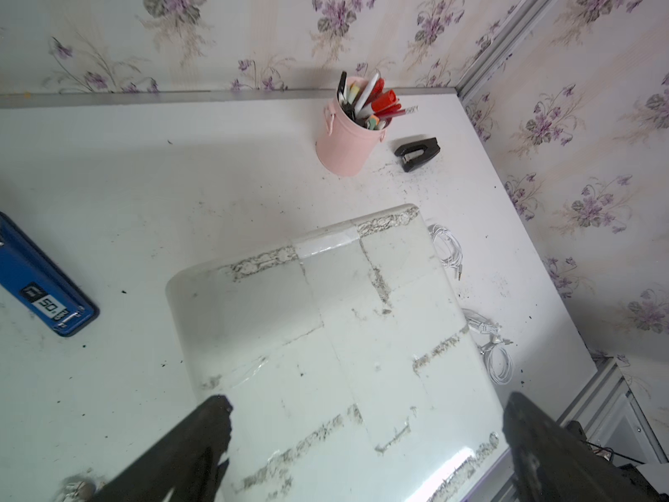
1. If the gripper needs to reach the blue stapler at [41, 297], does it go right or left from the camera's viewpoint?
left
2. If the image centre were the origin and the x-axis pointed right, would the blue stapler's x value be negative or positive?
negative
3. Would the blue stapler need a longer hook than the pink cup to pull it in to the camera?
no
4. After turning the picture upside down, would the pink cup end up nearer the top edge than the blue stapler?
no
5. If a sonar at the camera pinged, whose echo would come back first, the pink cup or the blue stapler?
the blue stapler
